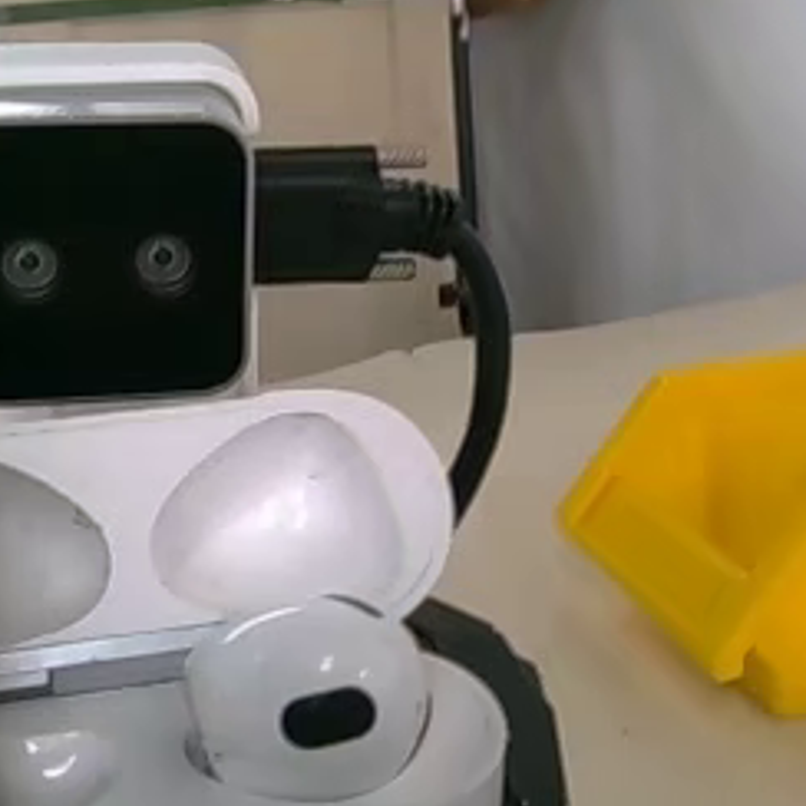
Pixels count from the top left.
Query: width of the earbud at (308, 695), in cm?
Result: 1.9 centimeters
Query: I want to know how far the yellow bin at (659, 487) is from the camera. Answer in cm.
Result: 45.0 centimeters
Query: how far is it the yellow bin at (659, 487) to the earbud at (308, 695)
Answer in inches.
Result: 14.3 inches
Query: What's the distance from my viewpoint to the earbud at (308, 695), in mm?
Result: 107 millimeters
